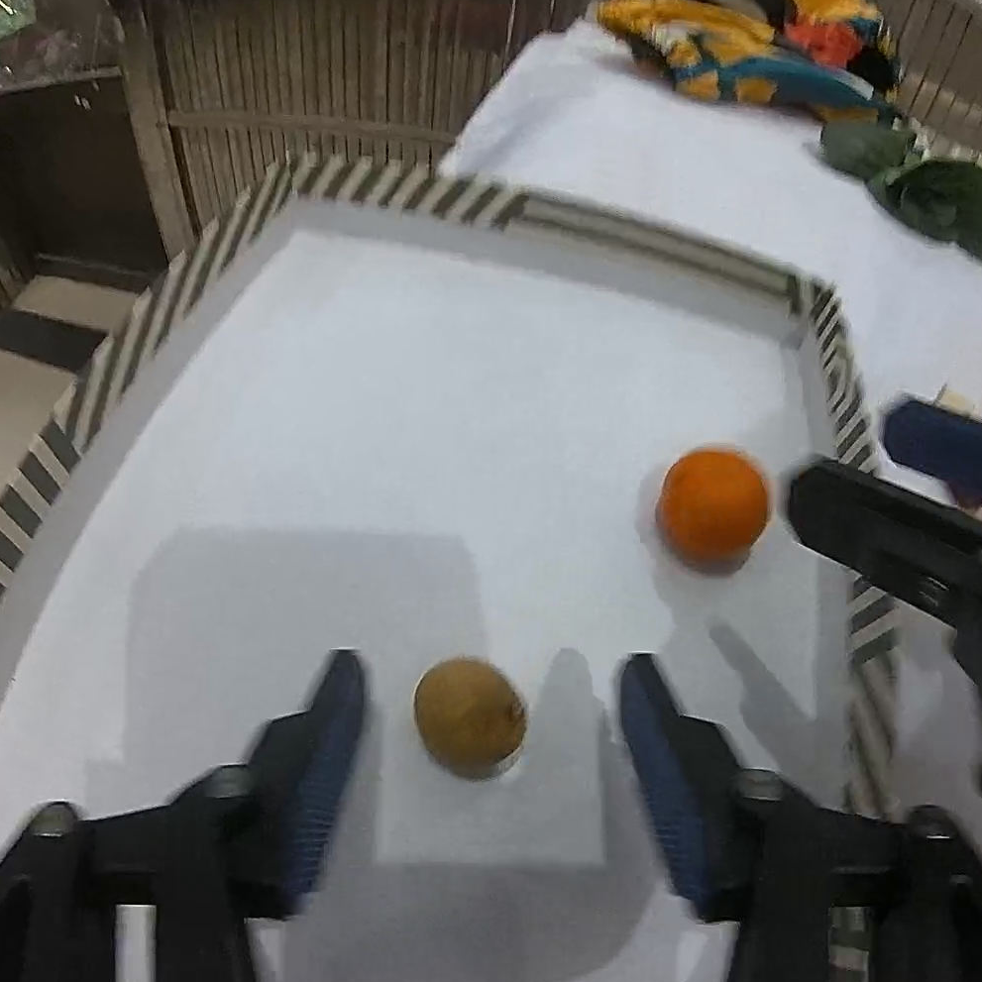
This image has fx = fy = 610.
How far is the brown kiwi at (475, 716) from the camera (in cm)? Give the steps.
Physical span ≈ 2.4 cm
Endpoints: (418, 733), (524, 702)
Apparent span = √((524 - 418)² + (733 - 702)²) = 110 px
Distance from the camera = focal length × physical span / apparent span = 610 × 2.4 / 110 = 13.3 cm
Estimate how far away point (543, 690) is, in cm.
14.9
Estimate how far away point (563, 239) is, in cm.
21.4
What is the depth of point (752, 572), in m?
0.171
